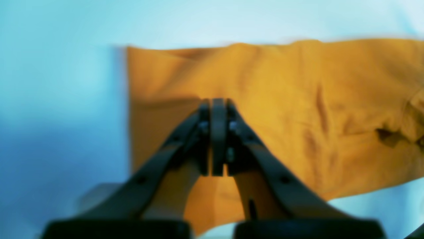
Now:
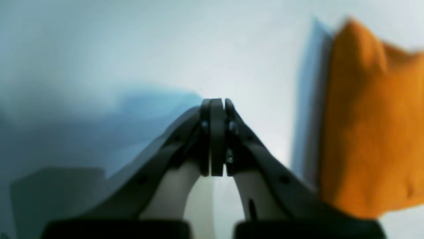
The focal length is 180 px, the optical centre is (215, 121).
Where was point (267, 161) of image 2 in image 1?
on the gripper
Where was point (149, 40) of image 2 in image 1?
out of view
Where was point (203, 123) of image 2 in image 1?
on the gripper
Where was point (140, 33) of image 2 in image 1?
out of view
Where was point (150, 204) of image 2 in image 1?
on the gripper
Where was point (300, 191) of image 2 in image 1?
on the gripper
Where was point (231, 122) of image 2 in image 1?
on the gripper
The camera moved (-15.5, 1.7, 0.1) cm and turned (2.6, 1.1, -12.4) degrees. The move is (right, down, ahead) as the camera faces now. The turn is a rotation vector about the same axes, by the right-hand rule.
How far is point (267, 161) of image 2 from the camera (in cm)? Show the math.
Match in image 1: it moves with the camera, so can't triangulate
Depth ~ 7.0 cm
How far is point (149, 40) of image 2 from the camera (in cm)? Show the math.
Match in image 1: out of view, so can't triangulate
Depth ~ 12.2 cm
